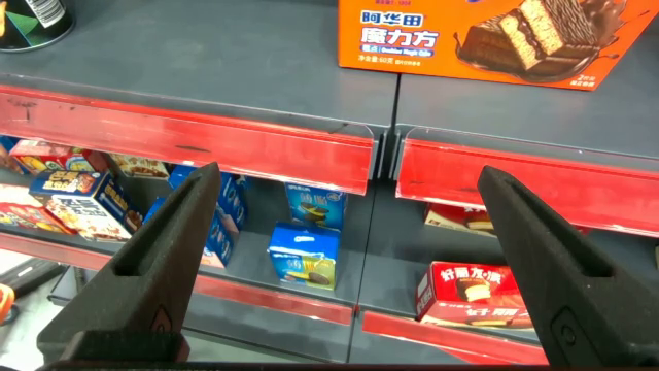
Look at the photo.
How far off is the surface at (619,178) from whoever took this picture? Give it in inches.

Roughly 8 in.

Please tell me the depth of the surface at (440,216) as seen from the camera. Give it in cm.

Roughly 60 cm.

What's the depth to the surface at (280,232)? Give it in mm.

Roughly 489 mm.

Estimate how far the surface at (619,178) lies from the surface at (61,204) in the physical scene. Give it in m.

Roughly 0.69 m.

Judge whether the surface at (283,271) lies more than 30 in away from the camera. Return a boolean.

False

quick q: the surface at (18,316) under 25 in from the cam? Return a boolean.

False

